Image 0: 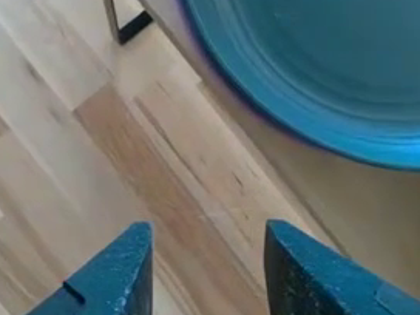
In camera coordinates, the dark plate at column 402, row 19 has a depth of 230 mm.
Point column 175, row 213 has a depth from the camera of 397 mm.
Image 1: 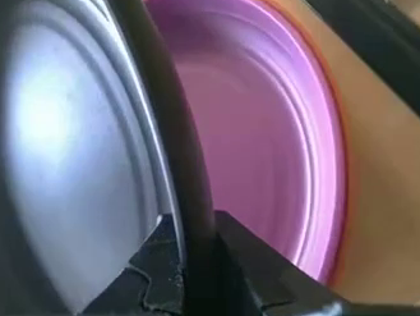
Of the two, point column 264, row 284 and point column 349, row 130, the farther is point column 349, row 130.
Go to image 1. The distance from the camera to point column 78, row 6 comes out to 131 mm.
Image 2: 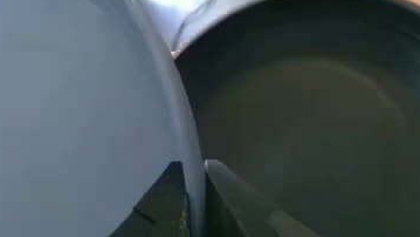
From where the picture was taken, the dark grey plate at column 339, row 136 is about 198 mm away.
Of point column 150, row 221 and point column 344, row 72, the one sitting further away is point column 344, row 72.
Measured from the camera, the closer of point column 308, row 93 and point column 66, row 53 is point column 66, row 53.
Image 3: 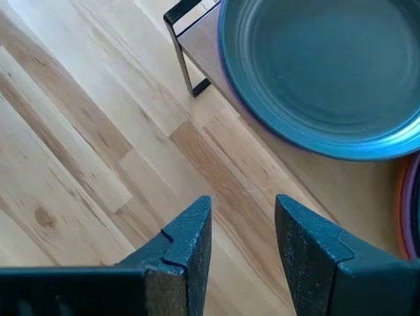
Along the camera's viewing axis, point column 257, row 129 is 258 mm out.
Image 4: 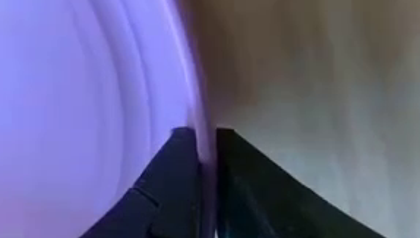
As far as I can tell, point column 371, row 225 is 119 mm from the camera.
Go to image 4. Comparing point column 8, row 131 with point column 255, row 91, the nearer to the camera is point column 255, row 91.
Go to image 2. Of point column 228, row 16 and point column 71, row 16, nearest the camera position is point column 71, row 16.
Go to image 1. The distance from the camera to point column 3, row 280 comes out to 183 mm.
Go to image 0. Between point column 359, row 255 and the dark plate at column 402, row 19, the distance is 118 mm.
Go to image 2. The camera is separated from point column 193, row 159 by 91 mm.
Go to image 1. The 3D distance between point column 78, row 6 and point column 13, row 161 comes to 86 mm.
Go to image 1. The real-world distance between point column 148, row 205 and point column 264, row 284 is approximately 66 mm.
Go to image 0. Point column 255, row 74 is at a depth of 210 mm.
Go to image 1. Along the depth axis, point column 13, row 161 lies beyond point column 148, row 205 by 53 mm.
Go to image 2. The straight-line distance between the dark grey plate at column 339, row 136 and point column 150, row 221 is 150 mm.
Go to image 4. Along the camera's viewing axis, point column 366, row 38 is 104 mm out.
